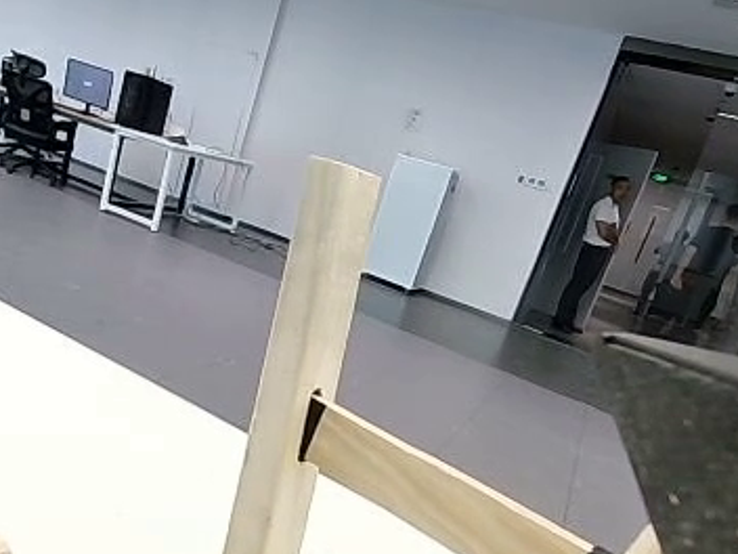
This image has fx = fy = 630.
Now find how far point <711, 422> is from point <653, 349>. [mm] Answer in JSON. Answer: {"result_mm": 13}
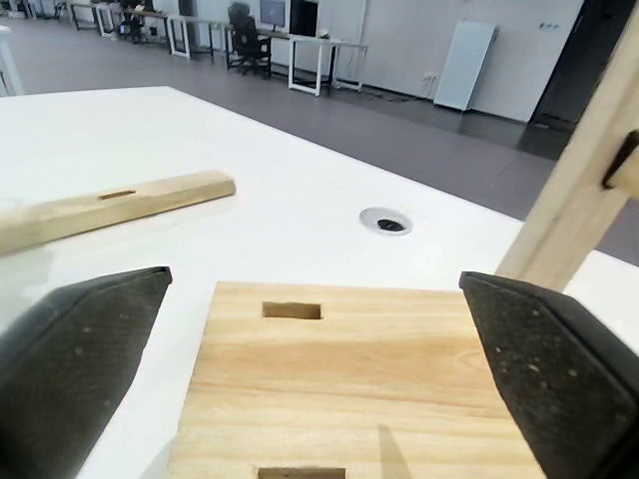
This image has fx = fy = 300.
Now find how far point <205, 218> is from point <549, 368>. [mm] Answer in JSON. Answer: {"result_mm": 286}
